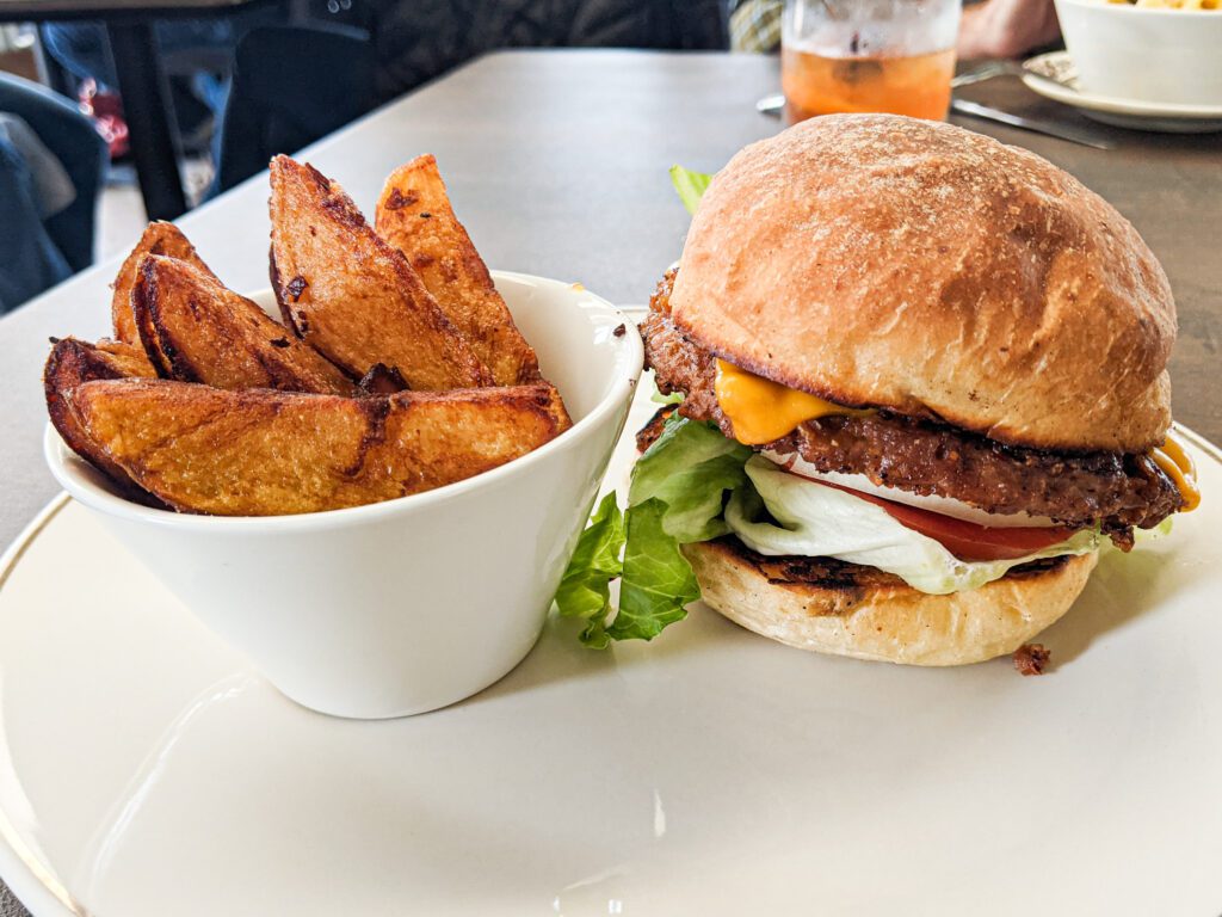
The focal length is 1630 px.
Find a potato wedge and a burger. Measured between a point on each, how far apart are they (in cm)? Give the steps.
Potato wedge: pixel (308, 442), depth ≈ 30.2 cm
Burger: pixel (895, 399), depth ≈ 34.1 cm
Gap in the image plane ≈ 11.6 cm
Depth gap = 34.1 − 30.2 = 3.9 cm
Straight-line distance = √(gap in the image plane² + depth gap²) = √(11.6² + 3.9²) = 12.2 cm
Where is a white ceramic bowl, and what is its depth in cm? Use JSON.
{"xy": [407, 551], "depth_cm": 31.3}
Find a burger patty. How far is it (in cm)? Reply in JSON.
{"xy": [933, 453], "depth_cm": 34.5}
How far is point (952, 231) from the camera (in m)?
0.338
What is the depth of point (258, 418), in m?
0.300
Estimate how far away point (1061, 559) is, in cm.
37.1
